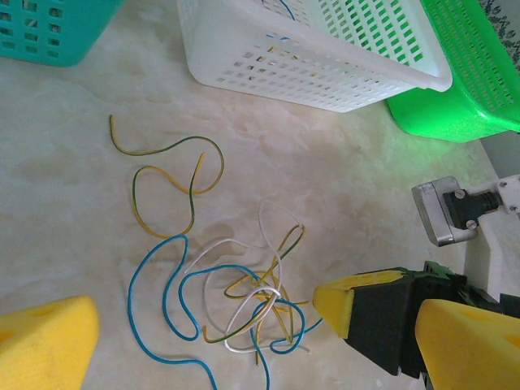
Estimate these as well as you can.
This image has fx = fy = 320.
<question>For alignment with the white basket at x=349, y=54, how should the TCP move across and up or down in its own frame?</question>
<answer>right by 2.4 in, then up by 2.5 in</answer>
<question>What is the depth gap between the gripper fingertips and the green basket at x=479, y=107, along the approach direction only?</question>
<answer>~11.1 in</answer>
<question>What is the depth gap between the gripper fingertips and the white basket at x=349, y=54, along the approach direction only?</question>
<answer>~6.3 in</answer>
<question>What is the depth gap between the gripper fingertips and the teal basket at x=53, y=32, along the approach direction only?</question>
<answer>~4.8 in</answer>
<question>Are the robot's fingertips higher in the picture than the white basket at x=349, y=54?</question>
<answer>no</answer>
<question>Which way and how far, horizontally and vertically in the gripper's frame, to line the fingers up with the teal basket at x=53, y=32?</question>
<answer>left by 4.4 in, then up by 3.0 in</answer>
